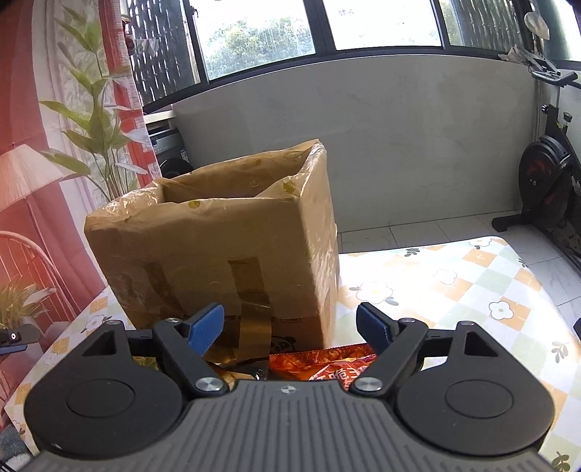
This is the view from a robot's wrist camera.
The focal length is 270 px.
Query: what is distance of the orange-red snack bag at (327, 365) to the camera
I need it in millimetres.
Result: Approximately 237 mm.
Query: I want to know how far the surface at (258, 60) is from the camera. I need it in millimetres.
Result: The surface at (258, 60) sits about 1323 mm away.
Query: Give me the range from the camera to the surface at (297, 155). I need it in millimetres.
Result: I'd say 373 mm.
Query: Which is farther from the spot the photo was taken from, the surface at (308, 28) or the surface at (309, 291)?
Result: The surface at (308, 28) is more distant.
Query: Measure how far the orange-red snack bag at (327, 365) and the surface at (489, 76) are from each other. I need it in millimetres.
Result: Roughly 1700 mm.
Query: Range to the surface at (429, 55)? I need it in millimetres.
Result: Somewhere near 1043 mm.
Query: How far is the surface at (250, 150) from the surface at (429, 55)? I need it in millimetres.
Result: Somewhere around 1135 mm.
